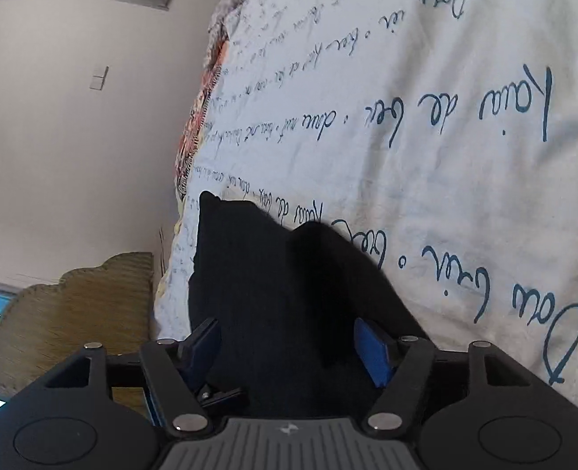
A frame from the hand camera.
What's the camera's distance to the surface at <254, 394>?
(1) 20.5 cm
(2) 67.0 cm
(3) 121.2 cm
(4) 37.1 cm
1
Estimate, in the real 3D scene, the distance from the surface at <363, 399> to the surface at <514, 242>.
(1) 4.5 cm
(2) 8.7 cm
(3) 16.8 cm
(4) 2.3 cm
2
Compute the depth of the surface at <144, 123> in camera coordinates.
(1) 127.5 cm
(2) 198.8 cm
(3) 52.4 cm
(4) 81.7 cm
2
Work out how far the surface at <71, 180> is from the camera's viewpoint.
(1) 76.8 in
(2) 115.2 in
1
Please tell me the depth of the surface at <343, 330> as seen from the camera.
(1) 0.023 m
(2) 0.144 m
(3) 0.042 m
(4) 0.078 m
2
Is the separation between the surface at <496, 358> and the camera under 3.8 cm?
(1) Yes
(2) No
2
